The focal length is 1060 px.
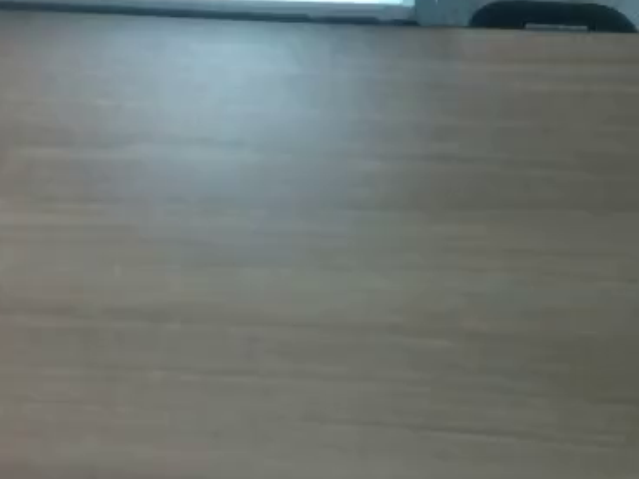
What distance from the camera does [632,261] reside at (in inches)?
18.38

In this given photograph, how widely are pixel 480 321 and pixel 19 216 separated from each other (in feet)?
0.71

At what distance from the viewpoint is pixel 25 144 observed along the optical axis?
1.616 feet

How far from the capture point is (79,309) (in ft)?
1.64

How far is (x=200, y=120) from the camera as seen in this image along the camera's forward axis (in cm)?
48.2

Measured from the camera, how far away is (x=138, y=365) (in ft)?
1.64

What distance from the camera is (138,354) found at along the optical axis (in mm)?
499

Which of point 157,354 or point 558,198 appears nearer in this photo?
point 558,198

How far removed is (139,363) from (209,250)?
0.208ft

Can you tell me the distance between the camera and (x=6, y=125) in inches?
19.39

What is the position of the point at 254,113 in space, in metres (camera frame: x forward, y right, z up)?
(0.479, -0.029, 0.056)

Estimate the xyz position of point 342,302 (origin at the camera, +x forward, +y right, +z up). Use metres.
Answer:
(0.485, 0.011, -0.029)

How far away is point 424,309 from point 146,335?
0.426 feet

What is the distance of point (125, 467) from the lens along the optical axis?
0.51 meters

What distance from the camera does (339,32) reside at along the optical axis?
0.47 meters

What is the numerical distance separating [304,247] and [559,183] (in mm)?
118

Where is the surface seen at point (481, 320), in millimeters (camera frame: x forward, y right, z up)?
(478, 74, -37)

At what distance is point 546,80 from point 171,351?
0.690ft

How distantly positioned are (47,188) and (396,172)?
159 millimetres
